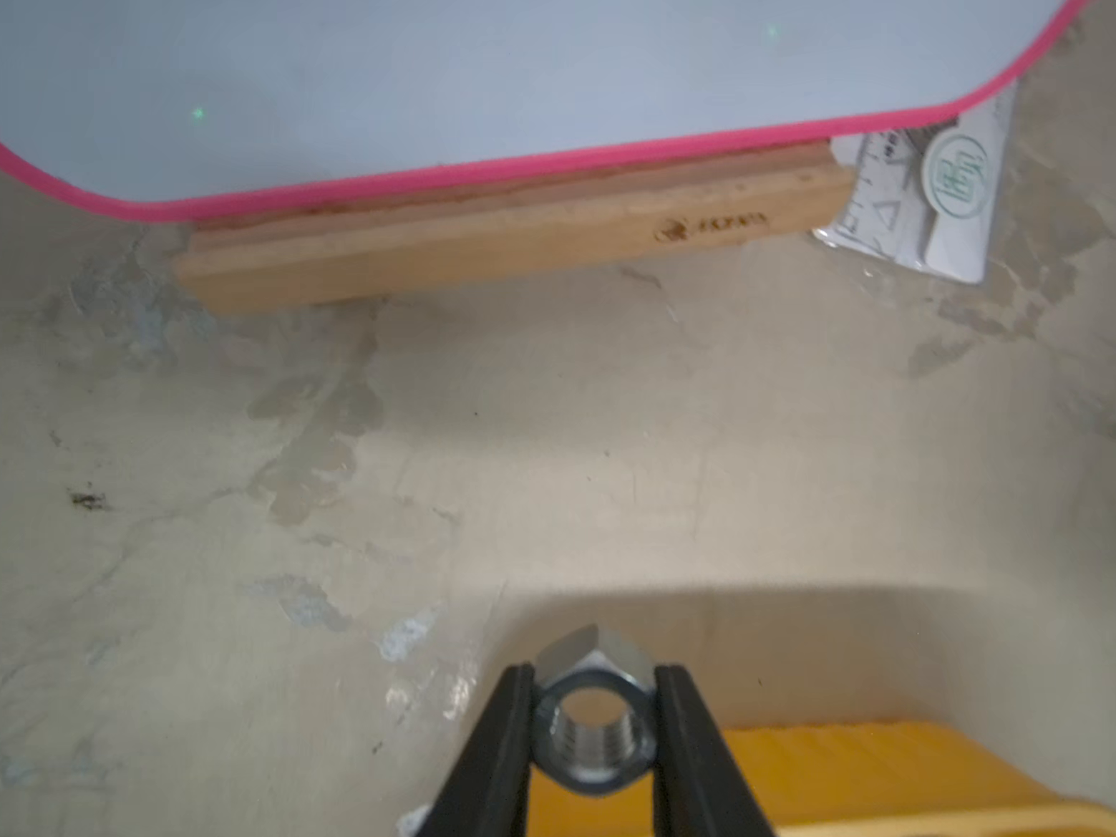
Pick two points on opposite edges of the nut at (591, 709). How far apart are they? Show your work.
Physical size ~ 2.1 cm
Edge pixels: (534, 709), (653, 709)
Size in pixels = 653 - 534 = 119 px
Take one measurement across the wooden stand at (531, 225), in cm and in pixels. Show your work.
Physical size ~ 18.3 cm
Edge pixels: (176, 274), (854, 181)
Size in pixels = sqrt((854 - 176)**2 + (274 - 181)**2) = 684 px
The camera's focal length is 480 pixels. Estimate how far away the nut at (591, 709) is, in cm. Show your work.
Depth = focal length * physical size / size in pixels = 480 * 2.1 / 119 = 8.5 cm
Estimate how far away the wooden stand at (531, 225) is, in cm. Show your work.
Depth = focal length * physical size / size in pixels = 480 * 18.3 / 684 = 12.8 cm
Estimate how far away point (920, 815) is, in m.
0.143
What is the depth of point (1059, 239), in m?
0.211
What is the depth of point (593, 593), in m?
0.190
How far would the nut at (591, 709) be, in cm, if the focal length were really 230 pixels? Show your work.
Depth = focal length * physical size / size in pixels = 230 * 2.1 / 119 = 4.1 cm
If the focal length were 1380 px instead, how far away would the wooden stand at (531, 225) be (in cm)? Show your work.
Depth = focal length * physical size / size in pixels = 1380 * 18.3 / 684 = 36.9 cm
